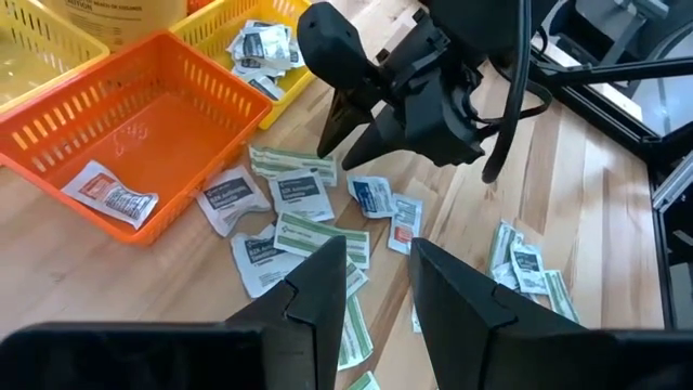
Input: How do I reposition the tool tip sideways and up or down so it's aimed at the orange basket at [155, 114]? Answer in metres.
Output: 0.181 left, 0.020 up
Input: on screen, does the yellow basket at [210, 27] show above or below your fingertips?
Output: above
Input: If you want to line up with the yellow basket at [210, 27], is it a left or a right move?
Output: left
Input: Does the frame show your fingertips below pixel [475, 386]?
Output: no
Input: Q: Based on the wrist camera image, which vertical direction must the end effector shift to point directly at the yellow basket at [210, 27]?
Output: up
